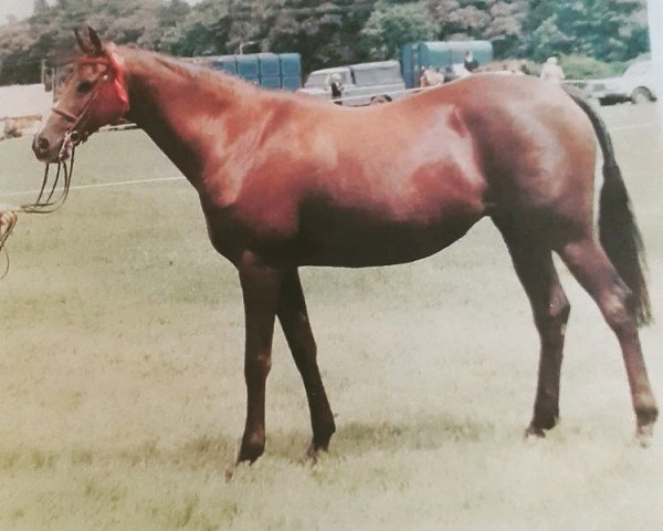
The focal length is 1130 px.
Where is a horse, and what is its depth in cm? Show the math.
Pixel: (377, 200)
Edge pixels: (50, 116), (642, 267)
Size in the image = √((642 − 50)² + (267 − 116)²) = 611 px
Actual size ≈ 232.0 cm
Distance from the camera = focal length × actual size ÷ size in the image = 1130 × 232.0 ÷ 611 = 429.1 cm
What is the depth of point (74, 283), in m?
4.45
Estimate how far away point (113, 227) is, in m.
4.44
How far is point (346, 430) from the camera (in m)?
4.36
